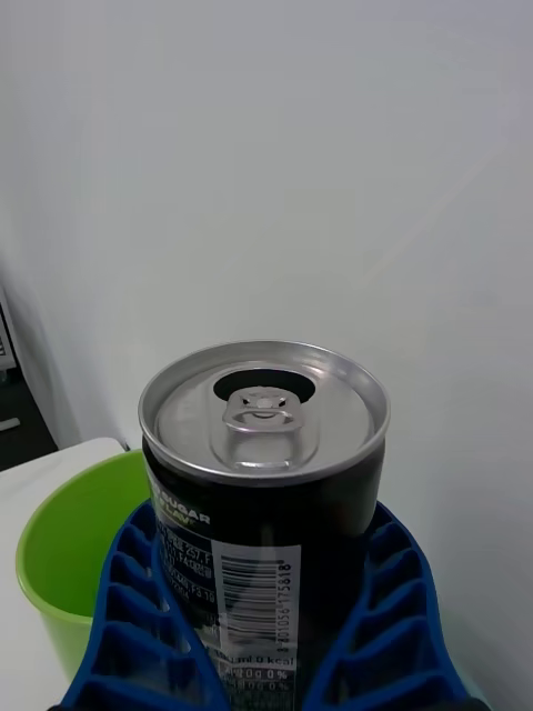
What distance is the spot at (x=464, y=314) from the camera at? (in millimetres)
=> 171 mm
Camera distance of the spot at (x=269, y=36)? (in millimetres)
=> 218 mm
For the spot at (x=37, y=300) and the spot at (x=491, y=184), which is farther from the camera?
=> the spot at (x=37, y=300)
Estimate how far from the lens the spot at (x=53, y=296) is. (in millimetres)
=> 945 mm
